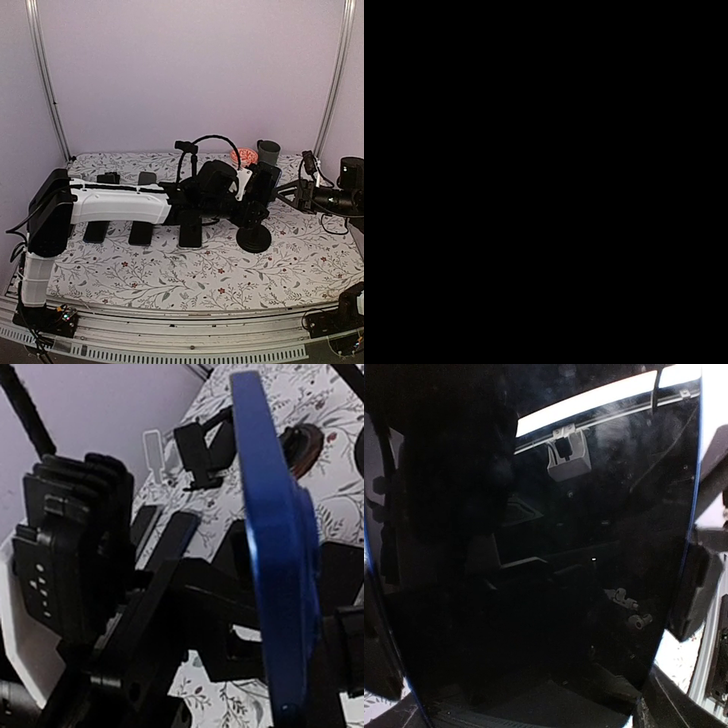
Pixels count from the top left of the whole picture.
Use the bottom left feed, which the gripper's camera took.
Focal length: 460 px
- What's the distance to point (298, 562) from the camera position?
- The camera is 64 mm from point (298, 562).
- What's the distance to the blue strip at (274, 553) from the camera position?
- The camera is 64 mm from the blue strip at (274, 553).
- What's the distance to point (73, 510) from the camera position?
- The camera is 112 mm from point (73, 510).
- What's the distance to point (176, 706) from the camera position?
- The camera is 191 mm from point (176, 706).
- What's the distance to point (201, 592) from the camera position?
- The camera is 179 mm from point (201, 592).
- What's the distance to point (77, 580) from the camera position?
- The camera is 118 mm from point (77, 580).
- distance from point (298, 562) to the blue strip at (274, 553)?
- Best guess: 4 mm.
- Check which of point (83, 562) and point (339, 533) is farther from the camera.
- Point (339, 533) is further away.
